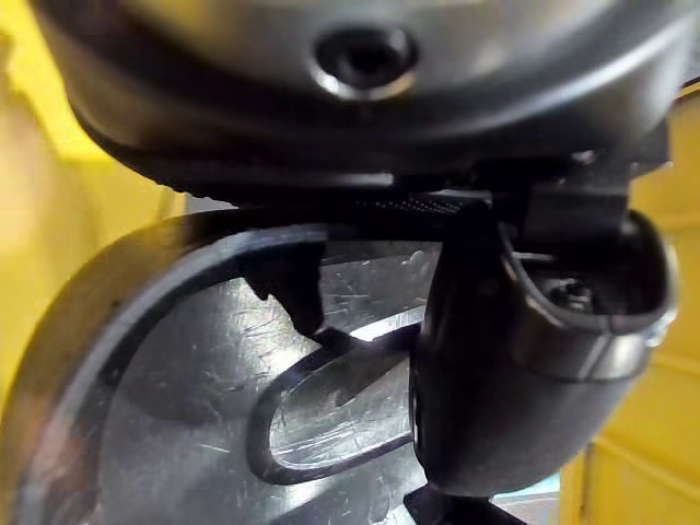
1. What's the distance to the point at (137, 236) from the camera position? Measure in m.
approximately 0.071 metres
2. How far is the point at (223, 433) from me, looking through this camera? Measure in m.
approximately 0.093 metres
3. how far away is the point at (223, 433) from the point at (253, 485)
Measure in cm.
approximately 2.3 centimetres
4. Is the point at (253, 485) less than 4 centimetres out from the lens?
no
